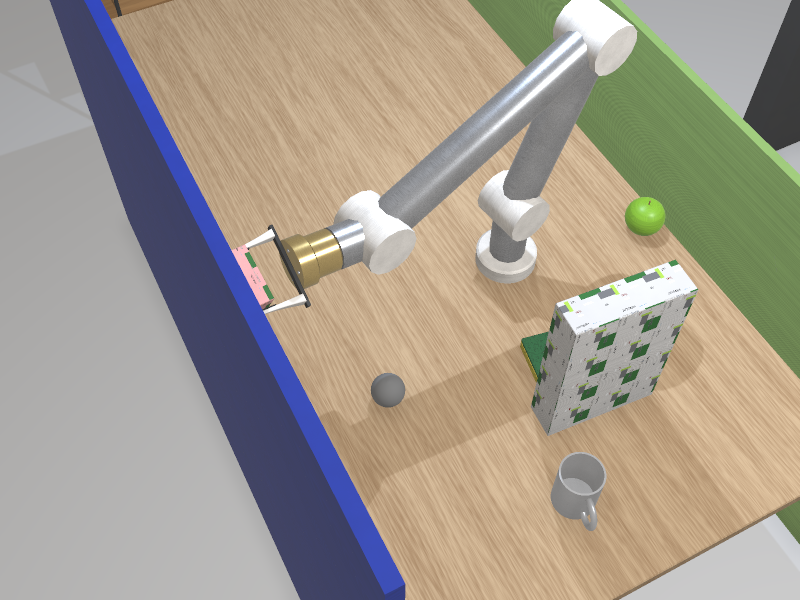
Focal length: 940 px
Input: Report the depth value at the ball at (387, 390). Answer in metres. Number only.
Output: 1.51
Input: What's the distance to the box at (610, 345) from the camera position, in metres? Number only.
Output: 1.35
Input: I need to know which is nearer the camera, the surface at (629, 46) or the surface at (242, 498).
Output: surface at (629, 46)
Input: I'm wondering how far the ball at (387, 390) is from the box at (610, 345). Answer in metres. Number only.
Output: 0.37
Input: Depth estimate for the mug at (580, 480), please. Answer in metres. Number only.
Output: 1.48
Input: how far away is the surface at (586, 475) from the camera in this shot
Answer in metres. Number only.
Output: 1.46
